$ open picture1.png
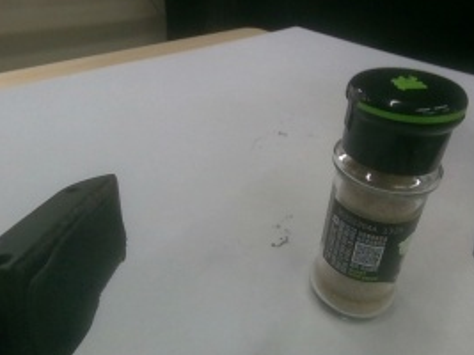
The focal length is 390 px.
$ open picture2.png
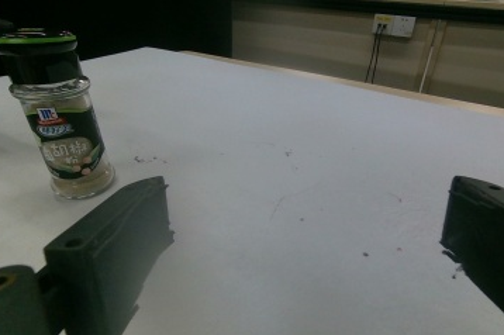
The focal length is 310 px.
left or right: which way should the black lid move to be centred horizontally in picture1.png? left
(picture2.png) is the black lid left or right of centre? left
